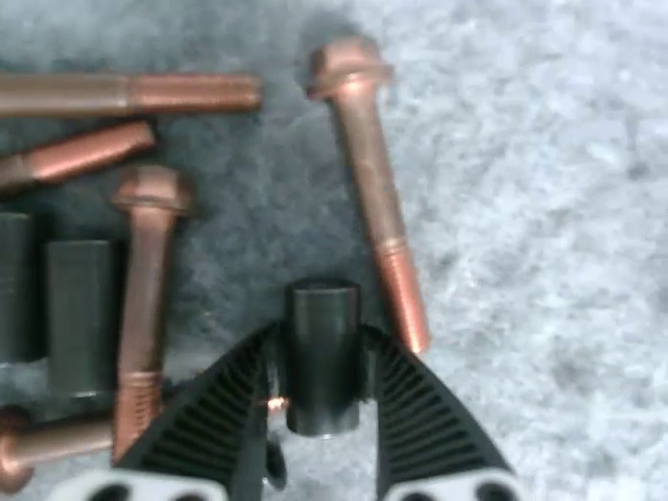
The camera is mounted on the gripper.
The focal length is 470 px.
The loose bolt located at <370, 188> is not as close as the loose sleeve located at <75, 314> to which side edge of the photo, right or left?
Left.
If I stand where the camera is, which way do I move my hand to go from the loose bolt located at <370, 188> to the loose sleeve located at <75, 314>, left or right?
Left.
